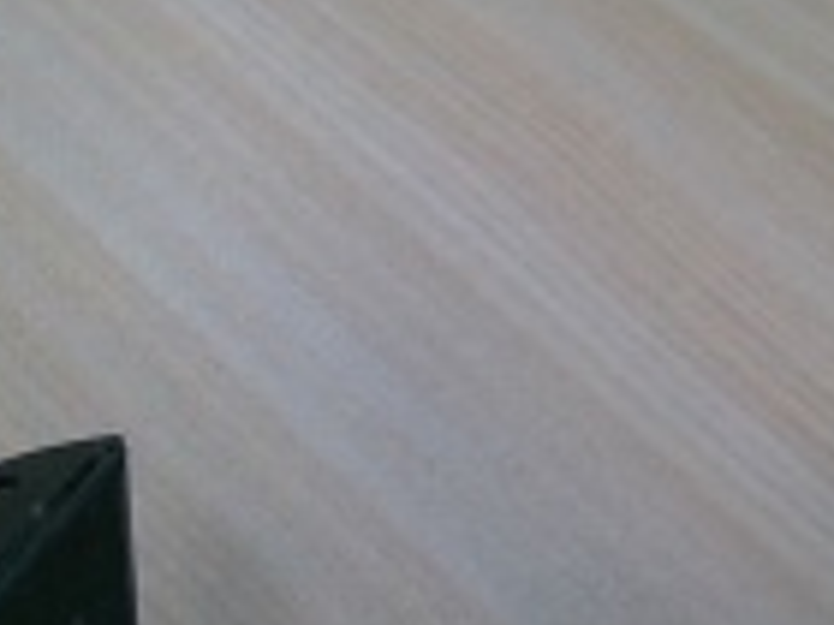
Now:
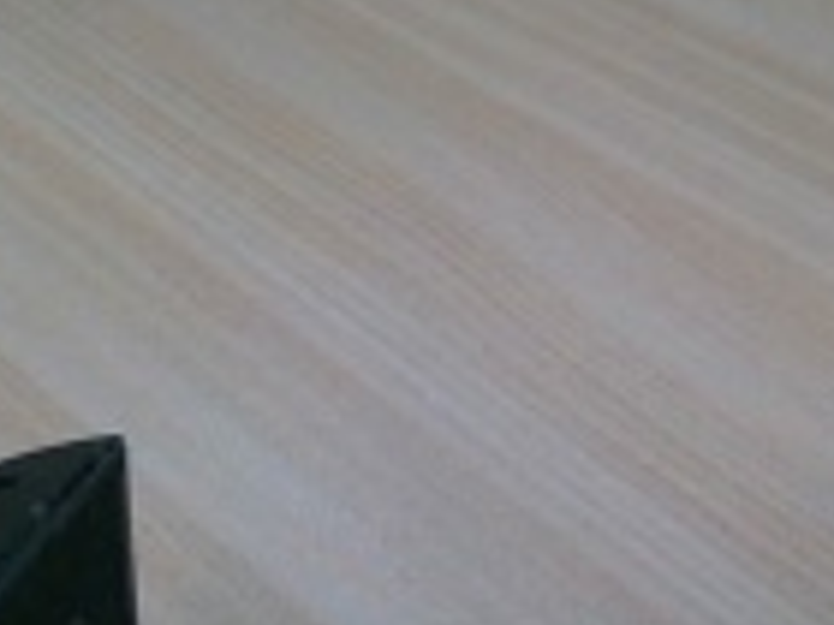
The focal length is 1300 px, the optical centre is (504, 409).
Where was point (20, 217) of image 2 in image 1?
[102, 70]
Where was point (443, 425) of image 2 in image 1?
[564, 344]
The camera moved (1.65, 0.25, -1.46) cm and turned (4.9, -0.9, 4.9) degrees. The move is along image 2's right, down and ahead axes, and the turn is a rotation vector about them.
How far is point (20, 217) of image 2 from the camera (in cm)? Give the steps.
Match in image 1: (102, 70)
Lens distortion: small
With the camera's turn undone = (102, 70) rotated by (-4.9, 0.9, -4.9) degrees = (109, 221)
Disparity in x = 109 − 20 = 89 px
Pixels from centre = 109 − 504 = -395 px
Depth = (focal length × move right − pixels from centre × move ahead) / disparity = (1300 × 1.65 − (-395) × (-1.46)) / 89 = (2145 − 576.7) / 89 = 1568.3 / 89 = 17.6 cm
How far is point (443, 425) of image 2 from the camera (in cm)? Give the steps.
Match in image 1: (564, 344)
Lens distortion: small
With the camera's turn undone = (564, 344) rotated by (-4.9, 0.9, -4.9) degrees = (583, 449)
Disparity in x = 583 − 443 = 140 px
Pixels from centre = 583 − 504 = 79 px
Depth = (focal length × move right − pixels from centre × move ahead) / disparity = (1300 × 1.65 − 79 × (-1.46)) / 140 = (2145 − (-115.34)) / 140 = 2260.34 / 140 = 16.1 cm
